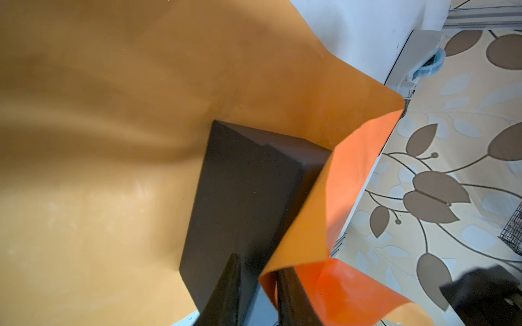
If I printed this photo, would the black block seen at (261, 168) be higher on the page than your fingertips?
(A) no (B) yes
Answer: B
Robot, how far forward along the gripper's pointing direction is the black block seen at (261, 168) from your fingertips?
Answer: 2.0 cm.
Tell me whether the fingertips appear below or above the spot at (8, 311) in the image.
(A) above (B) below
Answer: A
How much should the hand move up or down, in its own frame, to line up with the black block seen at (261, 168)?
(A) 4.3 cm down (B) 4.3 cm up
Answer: B
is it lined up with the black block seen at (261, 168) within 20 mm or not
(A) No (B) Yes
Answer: A
